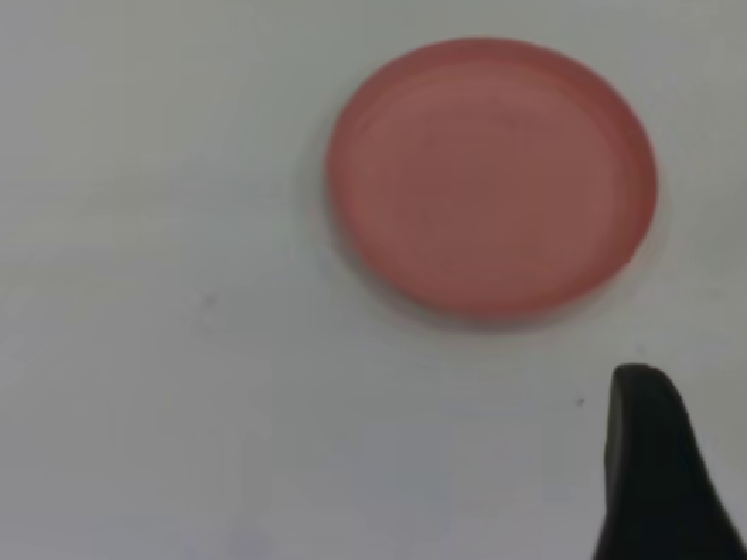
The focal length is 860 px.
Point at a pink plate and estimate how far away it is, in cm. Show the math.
Position in the image: (491, 176)
Edges: (327, 179), (657, 179)
Span in pixels = 657 - 327 = 330 px
True span ≈ 19.9 cm
Depth = focal length * true span / span in pixels = 860 * 19.9 / 330 = 51.9 cm
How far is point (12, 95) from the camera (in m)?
0.547
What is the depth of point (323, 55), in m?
0.578
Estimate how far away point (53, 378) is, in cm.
46.0
